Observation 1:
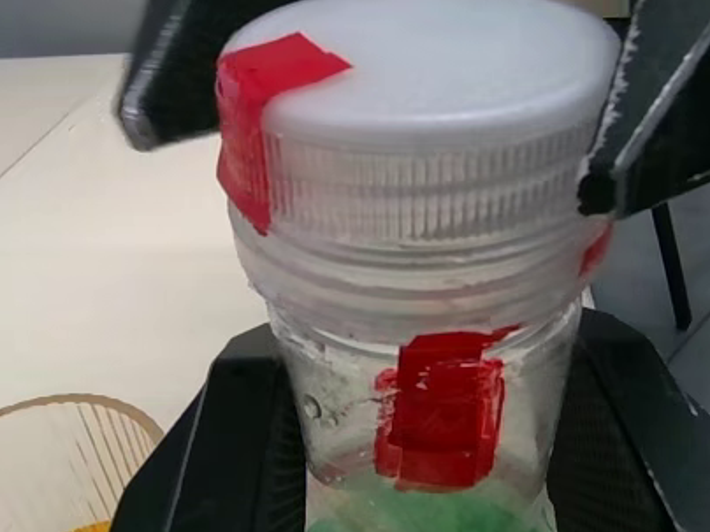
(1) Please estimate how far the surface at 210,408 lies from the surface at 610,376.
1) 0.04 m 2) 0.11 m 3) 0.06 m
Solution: 1)
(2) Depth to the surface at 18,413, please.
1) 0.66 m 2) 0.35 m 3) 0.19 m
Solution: 3)
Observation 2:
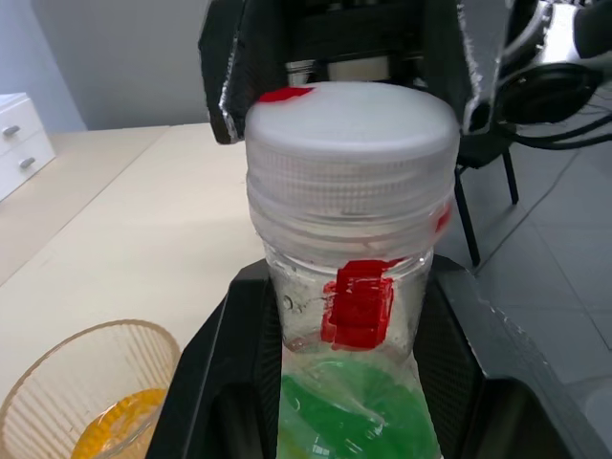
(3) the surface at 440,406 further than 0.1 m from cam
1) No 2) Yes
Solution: 1)
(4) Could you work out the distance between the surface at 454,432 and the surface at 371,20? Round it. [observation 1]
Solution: 0.04 m.
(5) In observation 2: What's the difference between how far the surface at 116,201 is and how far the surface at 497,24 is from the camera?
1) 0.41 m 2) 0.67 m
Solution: 1)
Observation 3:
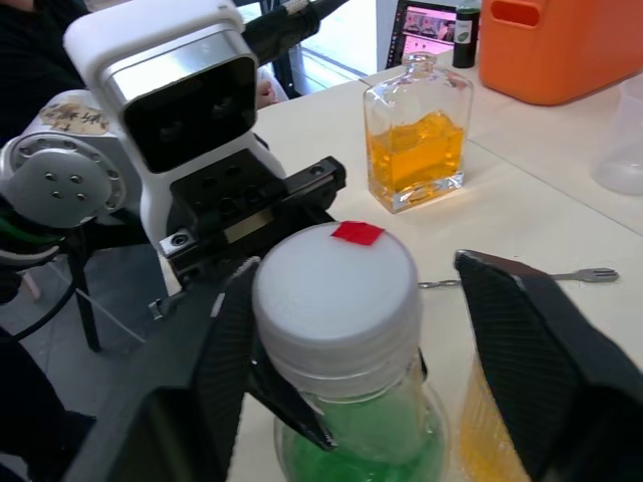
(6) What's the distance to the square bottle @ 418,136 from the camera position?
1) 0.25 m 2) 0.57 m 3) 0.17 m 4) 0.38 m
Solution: 4)
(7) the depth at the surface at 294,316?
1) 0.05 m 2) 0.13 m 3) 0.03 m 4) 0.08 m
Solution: 4)
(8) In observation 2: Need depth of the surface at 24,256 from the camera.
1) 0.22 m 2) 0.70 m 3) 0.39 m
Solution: 3)
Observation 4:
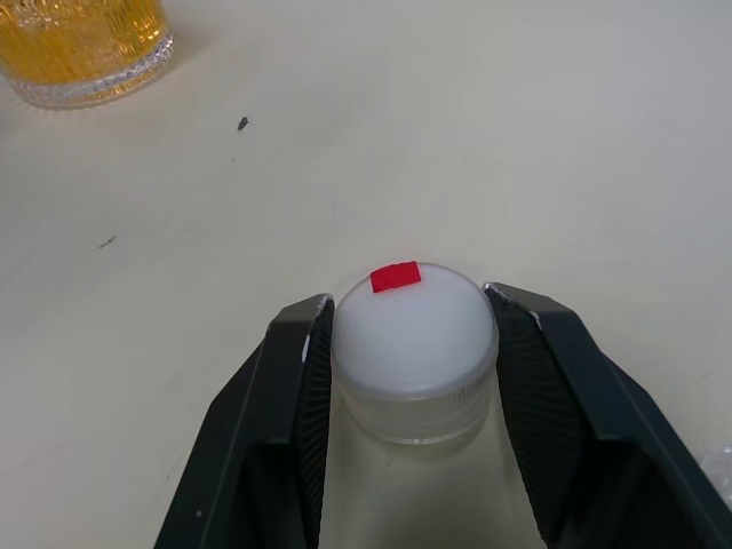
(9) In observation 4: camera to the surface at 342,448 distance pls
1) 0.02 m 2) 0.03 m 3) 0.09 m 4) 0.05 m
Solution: 3)
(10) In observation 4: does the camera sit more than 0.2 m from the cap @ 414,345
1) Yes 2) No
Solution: 2)
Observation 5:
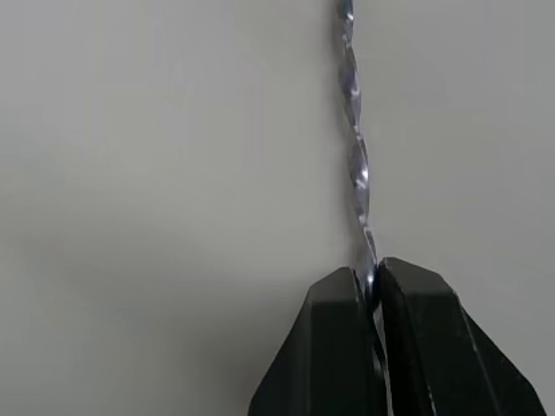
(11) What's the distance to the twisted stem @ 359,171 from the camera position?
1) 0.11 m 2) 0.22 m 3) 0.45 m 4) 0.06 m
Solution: 1)
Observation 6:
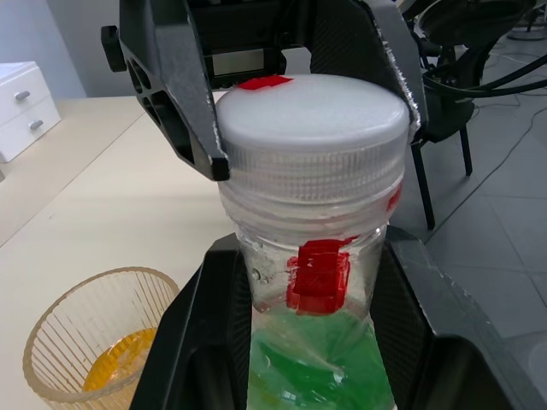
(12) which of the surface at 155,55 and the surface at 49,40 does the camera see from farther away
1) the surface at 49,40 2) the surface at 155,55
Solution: 1)
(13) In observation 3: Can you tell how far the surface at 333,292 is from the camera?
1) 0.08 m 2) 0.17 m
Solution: 1)
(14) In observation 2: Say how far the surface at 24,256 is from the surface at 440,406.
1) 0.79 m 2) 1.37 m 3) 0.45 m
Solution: 3)
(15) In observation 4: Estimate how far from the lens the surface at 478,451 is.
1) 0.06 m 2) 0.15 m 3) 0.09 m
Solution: 3)
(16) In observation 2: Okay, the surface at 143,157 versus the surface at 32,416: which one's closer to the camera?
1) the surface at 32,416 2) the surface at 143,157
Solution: 1)
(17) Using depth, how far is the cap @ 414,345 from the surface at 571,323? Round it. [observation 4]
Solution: 0.03 m.
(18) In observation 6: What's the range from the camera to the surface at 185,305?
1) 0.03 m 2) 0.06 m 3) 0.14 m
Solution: 2)
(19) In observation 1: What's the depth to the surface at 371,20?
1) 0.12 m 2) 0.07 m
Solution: 2)
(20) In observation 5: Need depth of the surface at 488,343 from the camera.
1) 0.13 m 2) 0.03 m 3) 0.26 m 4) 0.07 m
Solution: 4)
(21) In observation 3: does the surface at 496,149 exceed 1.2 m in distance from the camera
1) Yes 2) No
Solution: 2)
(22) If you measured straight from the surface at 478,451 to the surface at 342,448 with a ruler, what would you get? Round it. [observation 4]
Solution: 0.03 m.
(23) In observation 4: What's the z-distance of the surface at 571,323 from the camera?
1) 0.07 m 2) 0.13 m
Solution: 1)
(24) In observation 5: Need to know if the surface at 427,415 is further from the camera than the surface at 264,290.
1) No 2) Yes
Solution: 1)
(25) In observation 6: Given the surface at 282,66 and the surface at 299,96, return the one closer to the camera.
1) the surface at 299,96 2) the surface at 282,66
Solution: 1)
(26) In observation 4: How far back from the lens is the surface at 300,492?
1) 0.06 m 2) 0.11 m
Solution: 1)
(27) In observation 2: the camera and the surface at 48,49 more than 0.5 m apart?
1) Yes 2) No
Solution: 1)
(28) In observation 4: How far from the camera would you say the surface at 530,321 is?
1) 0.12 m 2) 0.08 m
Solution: 2)
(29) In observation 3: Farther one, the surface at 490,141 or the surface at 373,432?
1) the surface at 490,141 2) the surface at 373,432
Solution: 1)
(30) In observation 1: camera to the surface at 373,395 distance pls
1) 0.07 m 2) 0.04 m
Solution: 1)
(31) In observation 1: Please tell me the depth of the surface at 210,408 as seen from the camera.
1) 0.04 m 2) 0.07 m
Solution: 2)
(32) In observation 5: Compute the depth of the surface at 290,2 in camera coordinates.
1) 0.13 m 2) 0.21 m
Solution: 1)
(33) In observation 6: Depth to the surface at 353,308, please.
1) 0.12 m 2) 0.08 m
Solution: 2)
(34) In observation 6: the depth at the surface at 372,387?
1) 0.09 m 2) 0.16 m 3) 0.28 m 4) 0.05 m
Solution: 1)
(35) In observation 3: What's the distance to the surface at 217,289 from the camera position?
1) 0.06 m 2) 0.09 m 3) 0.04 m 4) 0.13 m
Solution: 2)
